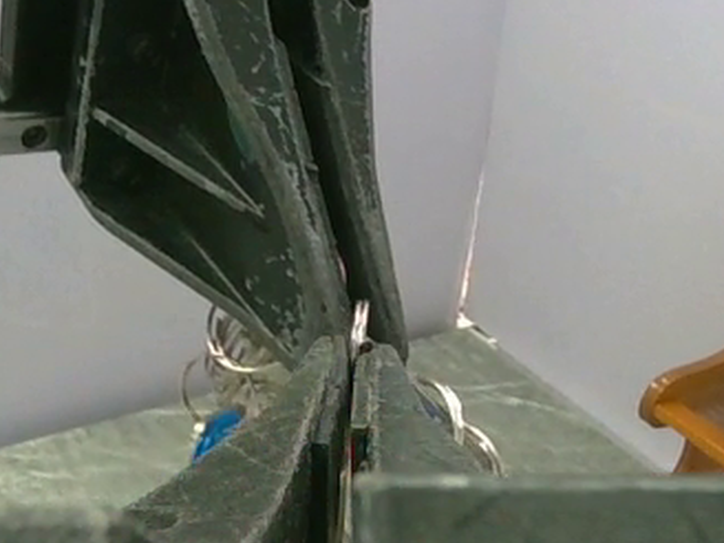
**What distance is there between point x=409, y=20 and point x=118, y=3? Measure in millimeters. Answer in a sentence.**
A straight line from point x=409, y=20 to point x=118, y=3 would be 668 mm long.

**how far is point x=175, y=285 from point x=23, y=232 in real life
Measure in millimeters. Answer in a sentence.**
distance from point x=23, y=232 to point x=175, y=285 is roughly 144 mm

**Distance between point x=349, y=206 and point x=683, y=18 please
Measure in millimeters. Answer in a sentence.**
The 3D distance between point x=349, y=206 and point x=683, y=18 comes to 623 mm.

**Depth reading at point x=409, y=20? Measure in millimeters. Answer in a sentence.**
The depth of point x=409, y=20 is 810 mm.

